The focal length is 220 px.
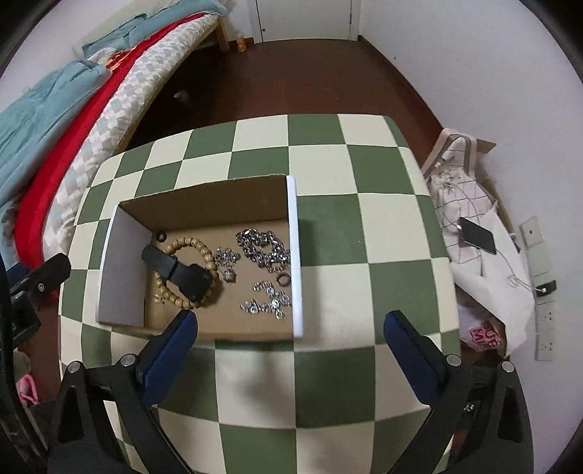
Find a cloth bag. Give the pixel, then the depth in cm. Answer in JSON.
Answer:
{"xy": [456, 171], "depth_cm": 50.8}

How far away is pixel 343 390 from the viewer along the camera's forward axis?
6.72 inches

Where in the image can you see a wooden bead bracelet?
(204, 252)

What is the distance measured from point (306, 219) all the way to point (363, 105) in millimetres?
1037

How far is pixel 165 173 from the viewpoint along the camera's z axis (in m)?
0.27

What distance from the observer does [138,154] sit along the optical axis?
0.967 ft

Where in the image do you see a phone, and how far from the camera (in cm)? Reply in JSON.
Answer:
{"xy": [477, 237], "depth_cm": 44.5}

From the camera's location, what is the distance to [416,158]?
798mm

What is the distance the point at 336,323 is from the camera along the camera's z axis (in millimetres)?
193

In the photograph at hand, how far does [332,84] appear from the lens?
1.00 m

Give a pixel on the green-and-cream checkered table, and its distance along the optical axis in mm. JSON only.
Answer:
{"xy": [328, 153], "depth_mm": 259}

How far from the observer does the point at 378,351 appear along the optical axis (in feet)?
0.59

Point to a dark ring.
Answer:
[283,279]

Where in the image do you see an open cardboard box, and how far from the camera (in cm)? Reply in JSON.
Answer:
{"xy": [294, 255], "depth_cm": 14.3}

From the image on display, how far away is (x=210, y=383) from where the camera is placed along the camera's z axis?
0.585ft

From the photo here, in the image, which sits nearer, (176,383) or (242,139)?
(176,383)

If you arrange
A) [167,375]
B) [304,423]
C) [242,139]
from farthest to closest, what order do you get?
[242,139], [304,423], [167,375]

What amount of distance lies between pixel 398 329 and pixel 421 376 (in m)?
0.03

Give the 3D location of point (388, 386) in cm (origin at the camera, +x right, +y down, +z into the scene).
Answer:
(9.3, 13.0, 16.7)

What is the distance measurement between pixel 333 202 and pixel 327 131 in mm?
117

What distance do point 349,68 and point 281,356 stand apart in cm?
161.4

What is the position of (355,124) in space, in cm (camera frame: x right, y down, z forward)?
(9.3, -17.8, 27.8)

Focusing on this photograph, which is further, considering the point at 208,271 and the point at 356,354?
the point at 208,271
